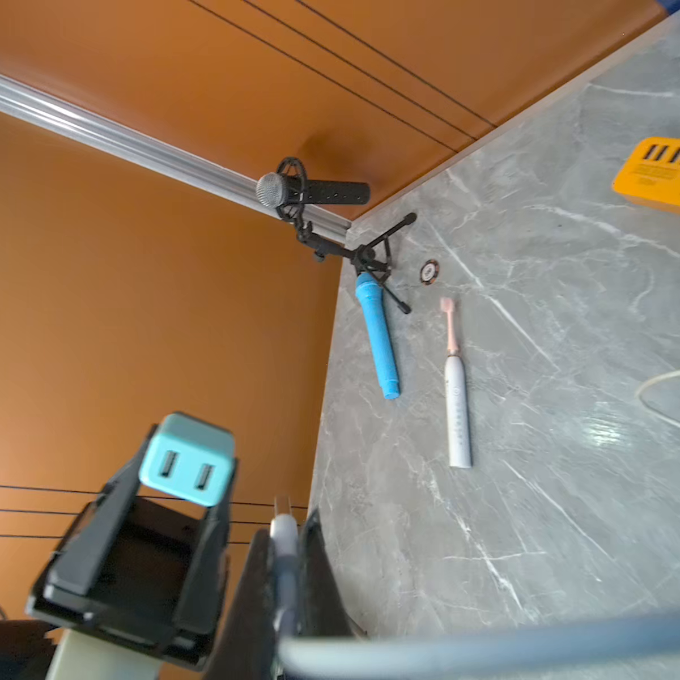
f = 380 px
What's the teal charger block's width? To fit around the teal charger block, the fingers should spread 0.042 meters.
What's the range from the camera to the teal charger block? From the viewpoint of this photo, the teal charger block is 0.181 meters away.
So how far away from us is the electric toothbrush at <455, 369> in this picture? The range from the camera to the electric toothbrush at <455, 369> is 0.511 meters.
